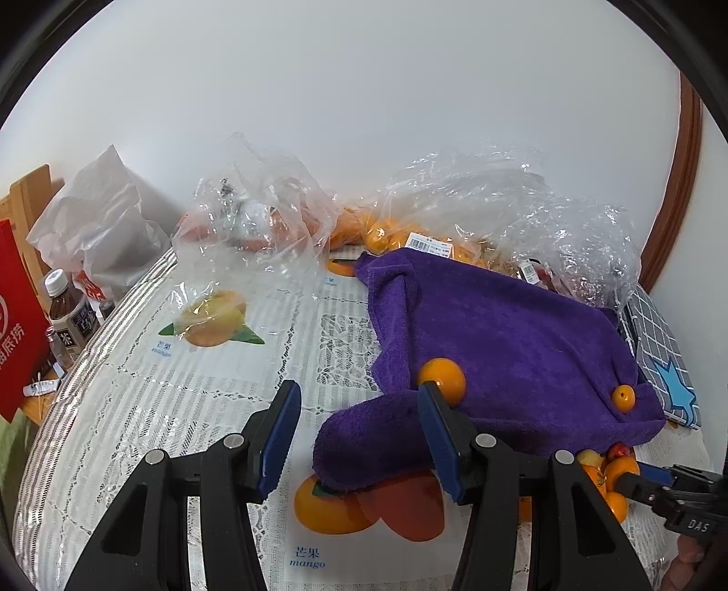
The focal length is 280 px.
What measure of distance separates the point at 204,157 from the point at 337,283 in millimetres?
327

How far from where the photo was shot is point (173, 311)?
20.3cm

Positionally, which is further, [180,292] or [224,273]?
[224,273]

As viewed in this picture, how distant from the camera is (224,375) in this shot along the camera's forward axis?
0.171 metres

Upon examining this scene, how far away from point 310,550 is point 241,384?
0.112 metres

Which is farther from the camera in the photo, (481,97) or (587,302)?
(587,302)

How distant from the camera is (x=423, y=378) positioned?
172 millimetres

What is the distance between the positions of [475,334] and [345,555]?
21.8 cm

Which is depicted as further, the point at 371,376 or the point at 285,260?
the point at 285,260

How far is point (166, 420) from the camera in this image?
134 millimetres

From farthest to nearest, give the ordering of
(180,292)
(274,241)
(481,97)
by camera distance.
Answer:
(481,97) > (274,241) > (180,292)

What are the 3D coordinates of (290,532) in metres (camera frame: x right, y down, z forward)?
(-0.034, 0.108, 0.105)

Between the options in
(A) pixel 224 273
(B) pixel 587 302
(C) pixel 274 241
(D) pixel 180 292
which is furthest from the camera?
(B) pixel 587 302

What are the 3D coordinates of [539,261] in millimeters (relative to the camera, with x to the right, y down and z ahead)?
(261, -78, 341)

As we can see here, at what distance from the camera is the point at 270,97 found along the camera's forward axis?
301 mm

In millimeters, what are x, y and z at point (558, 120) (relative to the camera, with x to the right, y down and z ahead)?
(338, -331, 296)

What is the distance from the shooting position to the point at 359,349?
21.8cm

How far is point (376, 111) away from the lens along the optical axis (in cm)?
32.2

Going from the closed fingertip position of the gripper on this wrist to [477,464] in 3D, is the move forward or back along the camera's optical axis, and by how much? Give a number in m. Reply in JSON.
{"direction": "back", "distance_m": 0.064}

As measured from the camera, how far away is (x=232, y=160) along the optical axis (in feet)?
0.603

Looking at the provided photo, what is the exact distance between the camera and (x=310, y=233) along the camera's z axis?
0.290 m

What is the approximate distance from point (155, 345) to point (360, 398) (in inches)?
6.38

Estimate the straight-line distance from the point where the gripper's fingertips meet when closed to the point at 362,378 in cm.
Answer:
6.6

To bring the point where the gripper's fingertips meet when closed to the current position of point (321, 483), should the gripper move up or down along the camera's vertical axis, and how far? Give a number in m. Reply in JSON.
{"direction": "down", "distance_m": 0.054}

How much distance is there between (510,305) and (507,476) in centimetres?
29.1

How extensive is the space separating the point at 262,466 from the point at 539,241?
44.8 cm

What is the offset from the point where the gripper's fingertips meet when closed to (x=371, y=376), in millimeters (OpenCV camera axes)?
(8, 9, 68)
